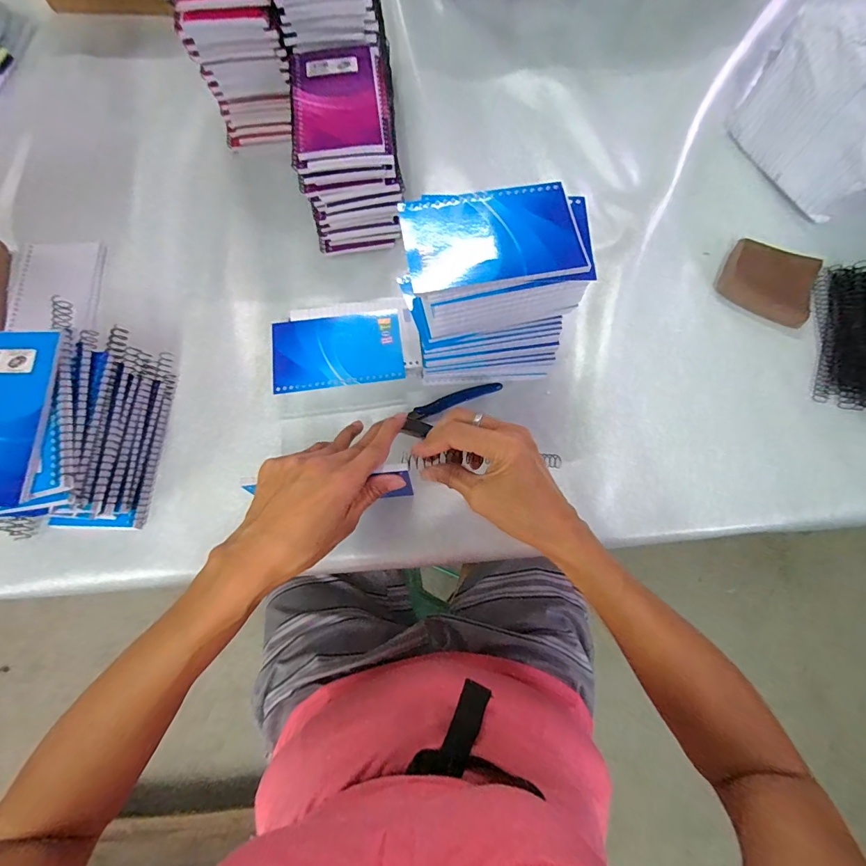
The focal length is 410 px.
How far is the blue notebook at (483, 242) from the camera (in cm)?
31.3
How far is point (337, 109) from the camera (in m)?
0.393
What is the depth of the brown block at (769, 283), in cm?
44.5
